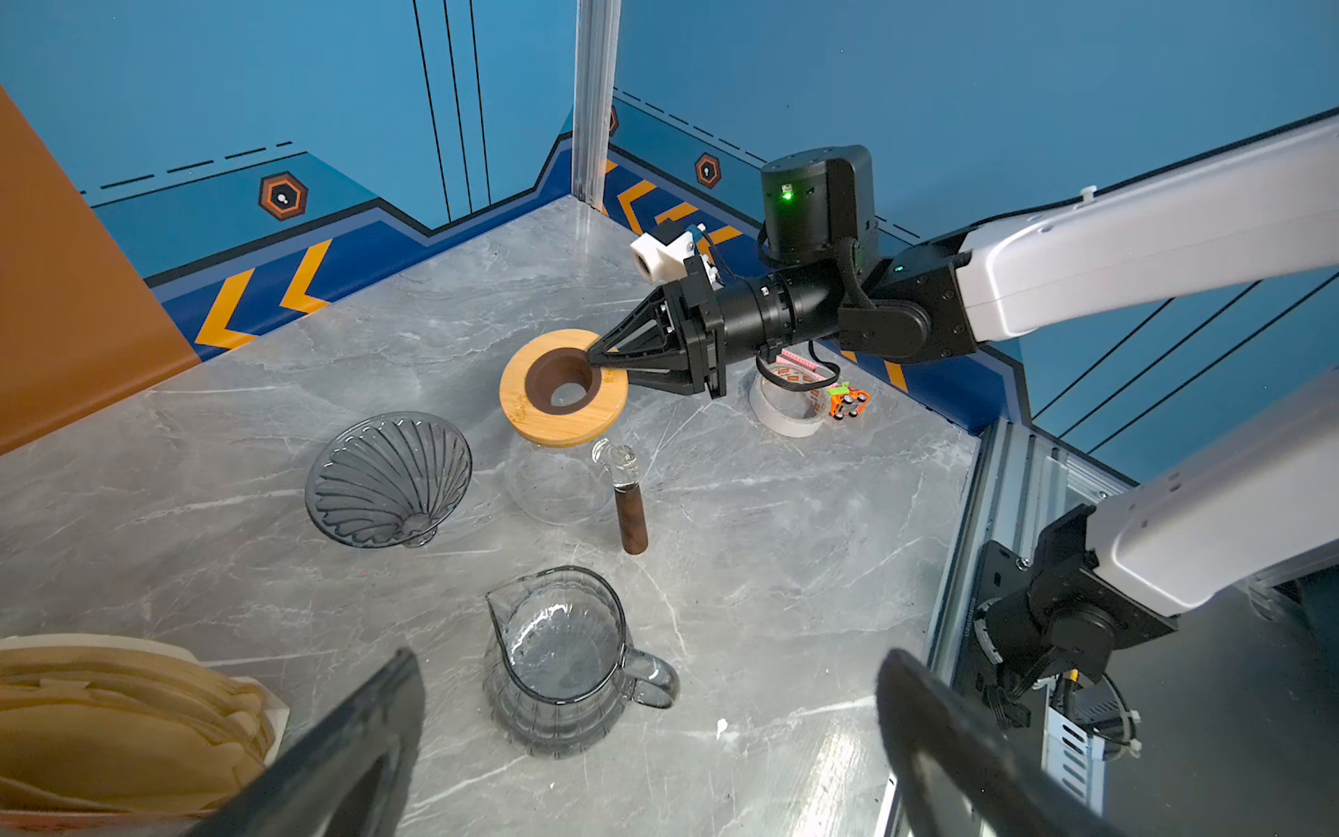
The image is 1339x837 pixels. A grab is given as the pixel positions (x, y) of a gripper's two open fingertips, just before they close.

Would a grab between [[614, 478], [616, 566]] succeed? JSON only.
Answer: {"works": false, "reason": "finger_hits_object"}

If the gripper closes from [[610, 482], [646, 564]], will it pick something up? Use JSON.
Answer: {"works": false, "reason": "finger_hits_object"}

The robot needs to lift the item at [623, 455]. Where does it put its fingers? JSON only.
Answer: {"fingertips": [[588, 490], [656, 487]]}

